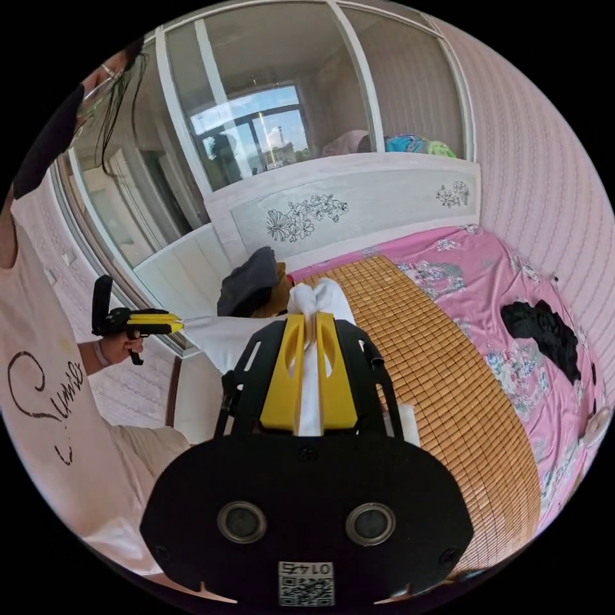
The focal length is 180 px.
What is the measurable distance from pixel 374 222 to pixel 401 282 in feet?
1.358

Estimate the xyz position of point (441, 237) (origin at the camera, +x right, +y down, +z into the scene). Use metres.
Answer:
(0.968, -0.551, 1.036)

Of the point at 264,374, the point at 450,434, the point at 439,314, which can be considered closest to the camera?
the point at 264,374

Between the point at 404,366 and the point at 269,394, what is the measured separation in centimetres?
64.4

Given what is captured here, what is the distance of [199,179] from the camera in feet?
2.067

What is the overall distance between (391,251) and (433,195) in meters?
0.546

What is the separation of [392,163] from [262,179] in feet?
2.403

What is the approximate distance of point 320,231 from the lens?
36.91 inches

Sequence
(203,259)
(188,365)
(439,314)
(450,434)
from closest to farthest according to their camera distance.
1. (450,434)
2. (439,314)
3. (203,259)
4. (188,365)

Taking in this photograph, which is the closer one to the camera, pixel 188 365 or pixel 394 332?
pixel 394 332

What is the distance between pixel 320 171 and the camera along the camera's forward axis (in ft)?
2.417

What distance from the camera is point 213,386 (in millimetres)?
1365

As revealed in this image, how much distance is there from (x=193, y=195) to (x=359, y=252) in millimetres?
1052

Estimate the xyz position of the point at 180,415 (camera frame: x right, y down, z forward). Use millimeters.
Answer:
(-1144, 911, 1216)

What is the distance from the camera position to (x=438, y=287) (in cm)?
77.7

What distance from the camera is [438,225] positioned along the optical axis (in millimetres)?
1049

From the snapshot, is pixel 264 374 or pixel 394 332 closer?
pixel 264 374

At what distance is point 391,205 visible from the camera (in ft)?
2.980

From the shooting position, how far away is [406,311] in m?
0.732

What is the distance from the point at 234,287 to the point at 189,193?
0.677 m

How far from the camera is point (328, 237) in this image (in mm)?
971

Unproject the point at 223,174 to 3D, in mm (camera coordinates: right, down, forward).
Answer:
(-417, -681, 670)
